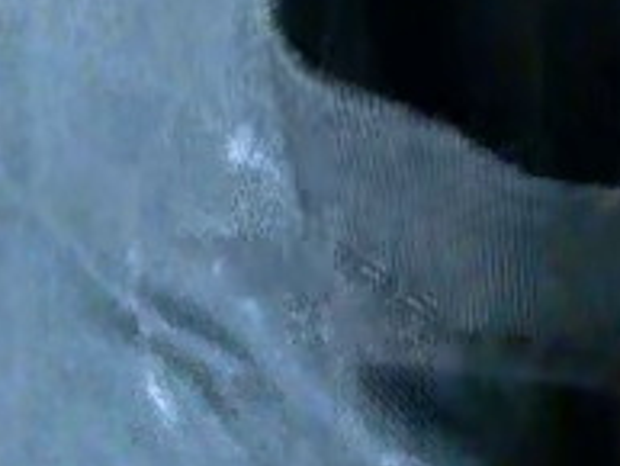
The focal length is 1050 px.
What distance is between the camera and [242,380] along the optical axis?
0.117 m

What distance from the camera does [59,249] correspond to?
139 millimetres

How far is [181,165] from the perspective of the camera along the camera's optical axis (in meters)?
0.122

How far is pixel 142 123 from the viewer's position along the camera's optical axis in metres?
0.126

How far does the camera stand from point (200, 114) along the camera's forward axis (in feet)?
0.390

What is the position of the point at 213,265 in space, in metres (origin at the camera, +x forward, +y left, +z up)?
(0.119, 0.010, -0.003)

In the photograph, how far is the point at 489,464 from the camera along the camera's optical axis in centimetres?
8.1

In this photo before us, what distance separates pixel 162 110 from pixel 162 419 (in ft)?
0.114

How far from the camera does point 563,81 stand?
0.088 metres

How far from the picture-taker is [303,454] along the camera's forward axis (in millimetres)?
111

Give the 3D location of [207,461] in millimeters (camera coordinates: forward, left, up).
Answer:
(122, 10, -24)

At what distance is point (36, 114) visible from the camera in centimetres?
13.9

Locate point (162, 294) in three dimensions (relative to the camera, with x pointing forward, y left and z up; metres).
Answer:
(0.125, 0.016, -0.006)
